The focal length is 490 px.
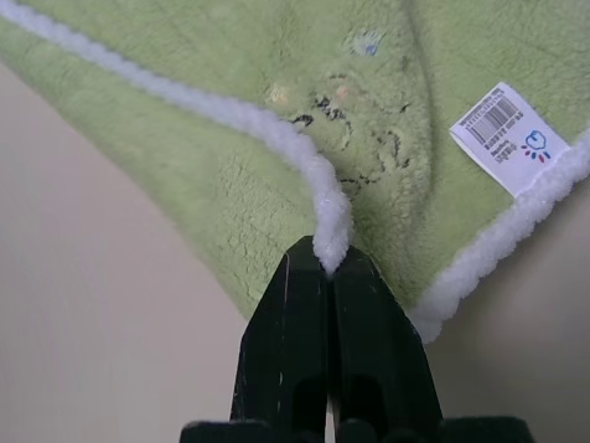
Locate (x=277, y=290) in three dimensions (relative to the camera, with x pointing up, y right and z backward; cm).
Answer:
(-1.5, -0.4, -10.6)

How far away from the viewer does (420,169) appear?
161 millimetres

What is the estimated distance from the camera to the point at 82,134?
0.210 metres

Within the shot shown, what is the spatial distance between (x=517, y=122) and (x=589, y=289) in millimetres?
62

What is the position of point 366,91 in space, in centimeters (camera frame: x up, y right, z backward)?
(4.5, 2.5, -17.1)

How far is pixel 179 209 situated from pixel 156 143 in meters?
0.026

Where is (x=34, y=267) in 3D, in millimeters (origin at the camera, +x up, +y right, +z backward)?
(-19, -110, -200)

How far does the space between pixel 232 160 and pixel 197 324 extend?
0.210 ft

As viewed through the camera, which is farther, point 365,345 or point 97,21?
point 97,21

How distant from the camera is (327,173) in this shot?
14.0 centimetres

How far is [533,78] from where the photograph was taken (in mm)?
180

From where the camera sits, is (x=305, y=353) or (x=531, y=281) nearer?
(x=305, y=353)

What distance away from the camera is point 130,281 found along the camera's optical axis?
19.3cm

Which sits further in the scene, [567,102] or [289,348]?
[567,102]

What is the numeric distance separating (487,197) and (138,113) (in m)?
0.128

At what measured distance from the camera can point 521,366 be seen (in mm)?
168

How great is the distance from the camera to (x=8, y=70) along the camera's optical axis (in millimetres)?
224

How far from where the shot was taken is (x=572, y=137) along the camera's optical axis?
0.176 m

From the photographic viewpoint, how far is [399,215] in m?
0.159

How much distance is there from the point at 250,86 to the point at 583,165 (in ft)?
0.391
